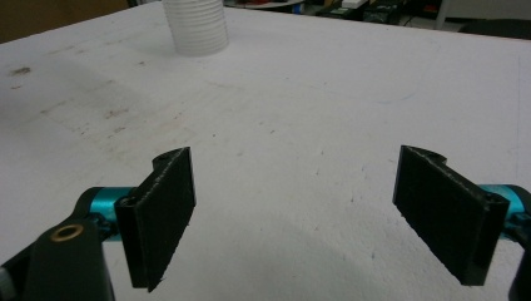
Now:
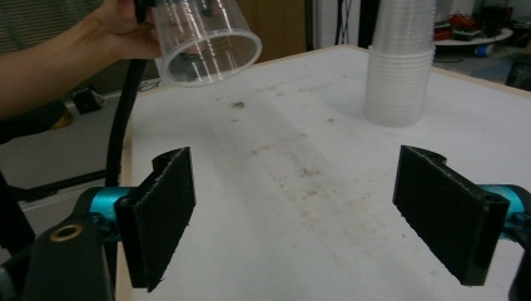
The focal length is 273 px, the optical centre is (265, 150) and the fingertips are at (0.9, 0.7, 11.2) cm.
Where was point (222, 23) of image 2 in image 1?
out of view
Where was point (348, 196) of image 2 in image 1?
[160, 120]
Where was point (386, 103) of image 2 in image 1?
[192, 38]
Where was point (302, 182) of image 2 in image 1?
[108, 123]
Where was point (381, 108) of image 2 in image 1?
[189, 43]
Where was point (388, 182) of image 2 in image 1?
[199, 98]
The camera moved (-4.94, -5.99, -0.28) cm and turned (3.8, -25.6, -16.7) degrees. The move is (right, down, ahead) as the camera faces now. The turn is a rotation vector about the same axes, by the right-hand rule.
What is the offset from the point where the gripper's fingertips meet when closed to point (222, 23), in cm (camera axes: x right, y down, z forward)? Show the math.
Match in image 1: out of view, so can't triangulate
Estimated depth ≈ 16.6 cm
Right of the camera = (x - centre x) * depth / focal length = (222 - 265) * 16.6 / 273 = -2.6 cm
Down from the camera = (y - centre y) * depth / focal length = (23 - 150) * 16.6 / 273 = -7.7 cm
Offset = (right, down, depth) - fingertips = (-2.6, -7.7, 16.6) - (0.9, 0.7, 11.2) = (-3.5, -8.4, 5.4) cm
Between the fingers? no
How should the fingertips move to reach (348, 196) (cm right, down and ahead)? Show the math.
Match in image 1: (160, 120)
Lens distortion: small
With the camera's turn undone = (160, 120) rotated by (-3.8, 25.6, 16.7) degrees = (295, 130)
Parallax in y = 130 - 196 = -66 px
Pixels from centre = 130 - 150 = -20 px
Depth = (focal length * move down - pixels from centre * move ahead) / parallax = (273 * (-5.99) - (-20) * (-0.28)) / (-66) = (-1635.27 - 5.6) / (-66) = -1640.87 / (-66) = 24.9 cm
Right of the camera = (x - centre x) * depth / focal length = (348 - 265) * 24.9 / 273 = 7.6 cm
Down from the camera = (y - centre y) * depth / focal length = (196 - 150) * 24.9 / 273 = 4.2 cm
Offset = (right, down, depth) - fingertips = (7.6, 4.2, 24.9) - (0.9, 0.7, 11.2) = (6.7, 3.5, 13.7) cm
Between the fingers? no
